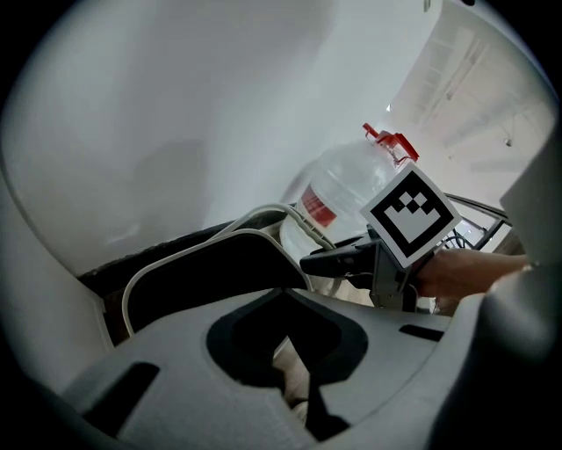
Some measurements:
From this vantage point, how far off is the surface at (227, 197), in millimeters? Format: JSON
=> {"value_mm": 302}
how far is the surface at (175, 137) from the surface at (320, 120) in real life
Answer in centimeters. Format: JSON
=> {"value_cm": 35.1}
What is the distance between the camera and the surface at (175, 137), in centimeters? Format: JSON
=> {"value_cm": 13.4}
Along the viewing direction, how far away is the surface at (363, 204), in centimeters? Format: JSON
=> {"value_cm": 31.5}
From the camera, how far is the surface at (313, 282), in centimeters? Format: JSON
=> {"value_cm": 48.6}
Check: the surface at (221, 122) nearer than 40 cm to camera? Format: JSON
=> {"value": true}
